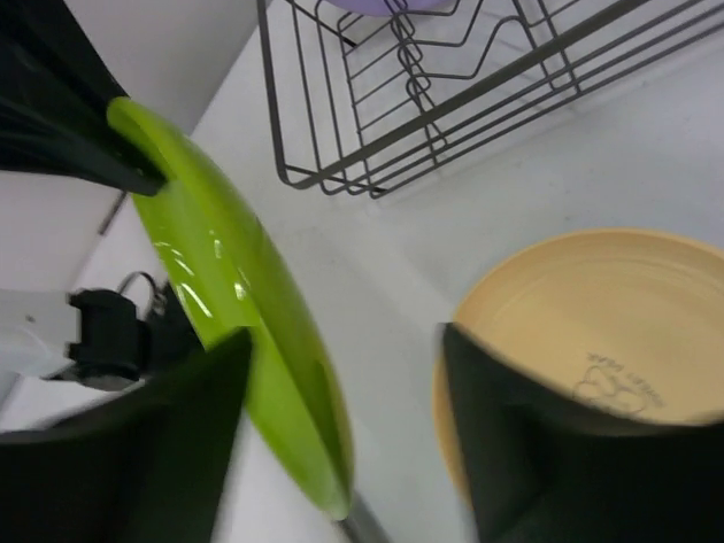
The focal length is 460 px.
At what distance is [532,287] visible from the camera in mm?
279

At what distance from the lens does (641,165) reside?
0.945ft

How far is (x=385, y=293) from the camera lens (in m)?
0.383

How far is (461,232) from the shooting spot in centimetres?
35.3

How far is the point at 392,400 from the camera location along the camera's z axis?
0.360m

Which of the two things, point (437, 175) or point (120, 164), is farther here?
point (437, 175)

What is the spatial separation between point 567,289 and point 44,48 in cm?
26.7

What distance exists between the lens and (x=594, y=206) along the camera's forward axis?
30.0 centimetres

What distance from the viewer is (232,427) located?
123mm

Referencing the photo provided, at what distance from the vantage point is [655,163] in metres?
0.283

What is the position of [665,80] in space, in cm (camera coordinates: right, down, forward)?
(19.6, -12.3, 28.9)

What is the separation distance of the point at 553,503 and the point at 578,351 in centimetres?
22.8

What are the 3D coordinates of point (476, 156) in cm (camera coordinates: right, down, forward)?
(9.0, -9.1, 35.8)

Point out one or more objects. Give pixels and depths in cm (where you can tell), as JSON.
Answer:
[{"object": "tan plate", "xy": [591, 307], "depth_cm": 26.5}, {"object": "lavender plate", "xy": [384, 2]}, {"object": "rack", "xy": [453, 100], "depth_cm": 25.1}]

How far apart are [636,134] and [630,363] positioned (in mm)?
150

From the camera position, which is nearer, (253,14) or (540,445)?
(540,445)

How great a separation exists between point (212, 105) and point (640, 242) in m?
0.545

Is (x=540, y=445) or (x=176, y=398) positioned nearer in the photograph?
(x=540, y=445)
